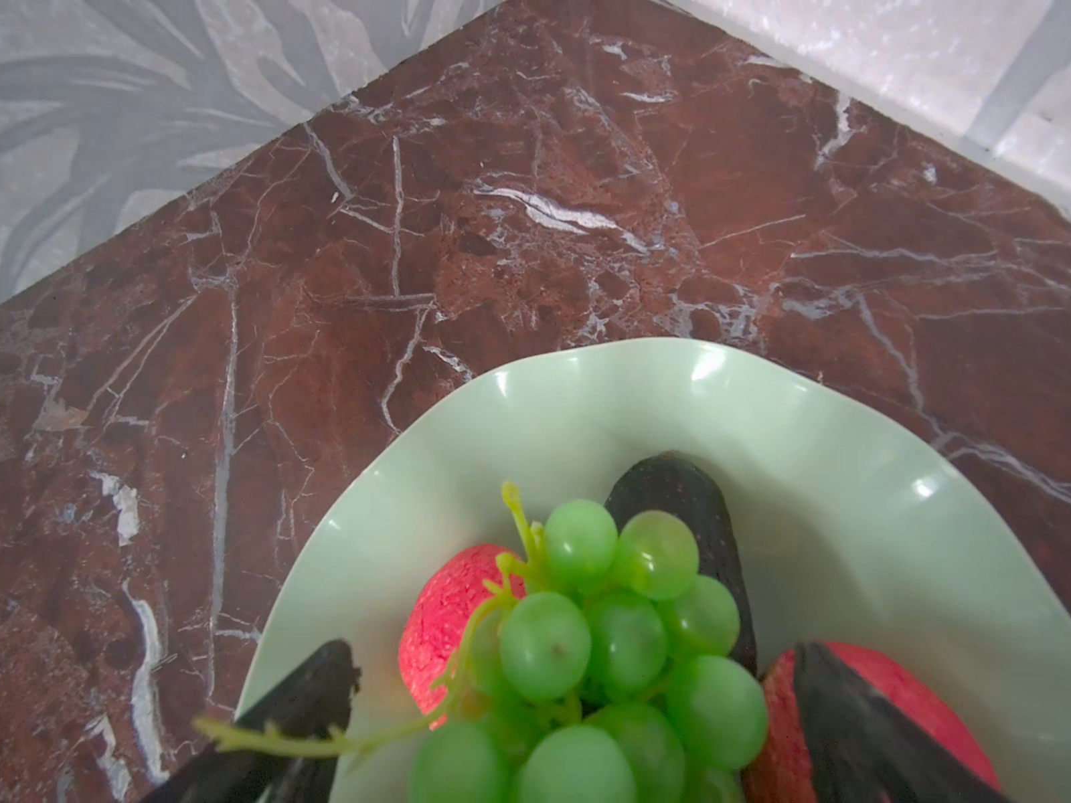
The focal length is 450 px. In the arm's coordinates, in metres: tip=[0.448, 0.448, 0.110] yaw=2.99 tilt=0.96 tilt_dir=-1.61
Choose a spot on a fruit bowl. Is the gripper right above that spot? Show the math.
Fruit bowl: at (884, 559)
Spot straight below the gripper: (562, 661)
Gap right in the picture ≈ 0.092 m
Gap up in the picture ≈ 0.025 m
Picture right, in the arm's axes = (cos(yaw), sin(yaw)) = (cos(2.99), sin(2.99)) = (-0.989, 0.151)
Picture up, in the arm's axes = (-sin(yaw), cos(yaw)) = (-0.151, -0.989)
Move = gap right · picture right + gap up · picture up = 0.092 · (-0.989, 0.151) + 0.025 · (-0.151, -0.989) = (-0.095, -0.011) m
Goal = tip + move = (0.448, 0.448) + (-0.095, -0.011) = (0.353, 0.437) m
Length of the move = √((-0.095)² + (-0.011)²) = 0.096 m
Lined up (within 0.02 m)? 0.096 ≥ 0.02, so no
